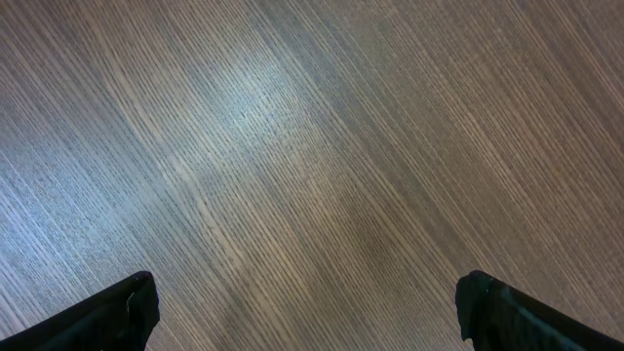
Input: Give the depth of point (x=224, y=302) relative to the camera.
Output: 7.9 in, roughly.
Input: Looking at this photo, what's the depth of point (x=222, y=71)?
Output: Somewhere near 8.0 in.
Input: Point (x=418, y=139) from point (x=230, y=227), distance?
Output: 5.3 in or so.
